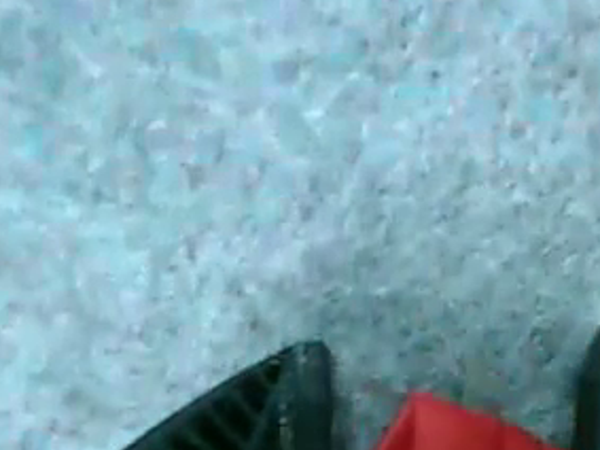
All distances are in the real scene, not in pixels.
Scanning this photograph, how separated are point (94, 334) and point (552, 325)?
0.061 meters

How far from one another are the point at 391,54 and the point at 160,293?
4.2 centimetres

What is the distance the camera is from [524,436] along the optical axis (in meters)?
0.126

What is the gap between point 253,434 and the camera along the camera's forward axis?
4.35 inches

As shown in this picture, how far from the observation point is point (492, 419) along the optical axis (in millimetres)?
125

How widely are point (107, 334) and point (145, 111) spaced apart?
0.029 meters

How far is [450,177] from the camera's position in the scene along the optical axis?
0.125m

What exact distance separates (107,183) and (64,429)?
0.033 meters

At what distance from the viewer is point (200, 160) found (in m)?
0.121

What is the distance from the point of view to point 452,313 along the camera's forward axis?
0.424 ft

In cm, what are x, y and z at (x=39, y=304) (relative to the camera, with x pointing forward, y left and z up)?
(12.3, 3.3, -1.0)

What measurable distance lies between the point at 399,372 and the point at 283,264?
0.022 metres

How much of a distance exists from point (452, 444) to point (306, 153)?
0.041 m

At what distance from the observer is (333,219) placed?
0.124m

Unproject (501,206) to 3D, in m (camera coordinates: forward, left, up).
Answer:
(0.126, -0.027, 0.002)

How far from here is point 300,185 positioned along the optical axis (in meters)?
0.123

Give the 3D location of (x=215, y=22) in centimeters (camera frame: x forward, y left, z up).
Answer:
(11.7, 1.0, 2.5)

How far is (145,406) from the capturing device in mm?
128
